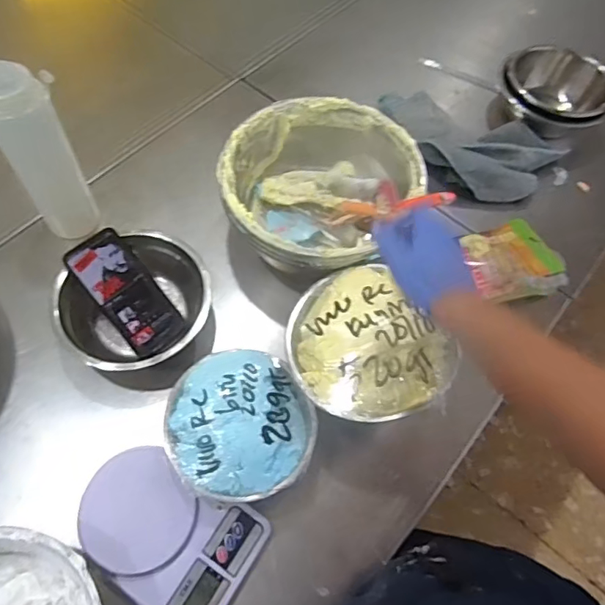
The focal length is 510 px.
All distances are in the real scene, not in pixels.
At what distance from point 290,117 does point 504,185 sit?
0.348 meters

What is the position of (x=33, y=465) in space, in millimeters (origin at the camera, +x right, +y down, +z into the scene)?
(-317, 191, 599)

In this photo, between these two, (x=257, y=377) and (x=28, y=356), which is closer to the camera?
(x=257, y=377)

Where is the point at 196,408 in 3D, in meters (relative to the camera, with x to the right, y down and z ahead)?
(-0.119, 0.117, 0.573)

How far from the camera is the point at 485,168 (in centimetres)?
79.7

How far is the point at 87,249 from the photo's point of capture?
0.659m

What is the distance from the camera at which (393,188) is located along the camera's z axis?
758 mm

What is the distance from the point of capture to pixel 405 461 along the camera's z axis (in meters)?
0.649

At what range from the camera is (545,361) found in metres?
0.392

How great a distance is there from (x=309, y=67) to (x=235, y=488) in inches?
32.27

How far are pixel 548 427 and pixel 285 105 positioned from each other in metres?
0.552

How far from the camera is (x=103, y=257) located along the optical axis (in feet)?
2.182

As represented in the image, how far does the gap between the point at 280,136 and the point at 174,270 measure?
0.257 metres

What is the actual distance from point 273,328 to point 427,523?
79.8cm

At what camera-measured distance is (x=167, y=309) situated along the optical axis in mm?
687

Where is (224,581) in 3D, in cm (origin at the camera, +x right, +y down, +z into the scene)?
(-8.5, 29.8, 55.7)

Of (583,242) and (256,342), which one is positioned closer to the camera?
(256,342)

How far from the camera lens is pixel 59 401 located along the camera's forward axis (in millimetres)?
645

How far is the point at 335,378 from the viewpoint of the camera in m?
0.576

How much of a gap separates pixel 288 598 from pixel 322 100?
63.8 cm

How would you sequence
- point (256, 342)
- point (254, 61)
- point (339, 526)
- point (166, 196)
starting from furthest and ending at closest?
point (254, 61), point (166, 196), point (256, 342), point (339, 526)

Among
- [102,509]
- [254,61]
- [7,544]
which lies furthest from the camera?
[254,61]

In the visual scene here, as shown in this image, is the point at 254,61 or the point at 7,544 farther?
the point at 254,61
